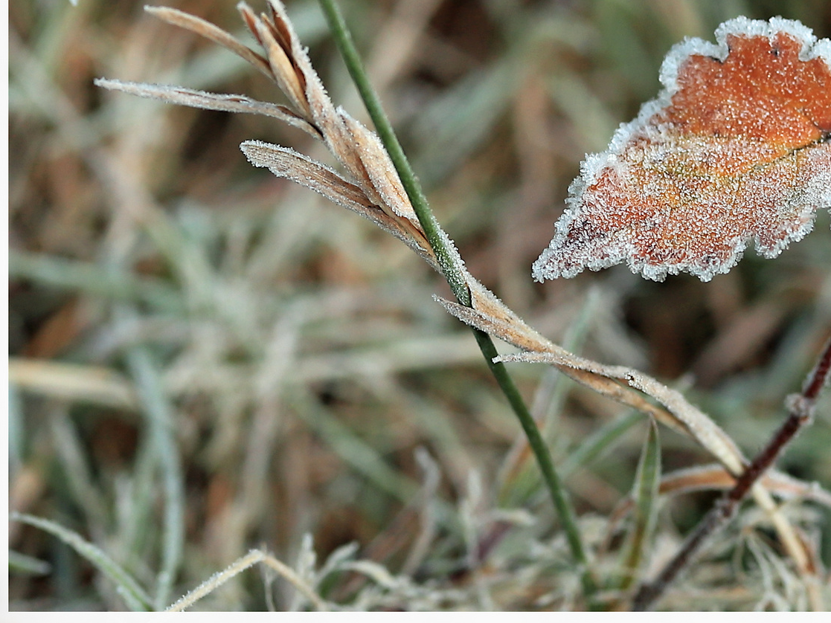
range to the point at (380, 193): 4.8 inches
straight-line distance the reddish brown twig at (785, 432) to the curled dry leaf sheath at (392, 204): 1.7 inches
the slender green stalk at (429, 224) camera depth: 4.8 inches
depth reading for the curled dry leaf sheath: 4.8 inches
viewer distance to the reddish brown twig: 5.3 inches
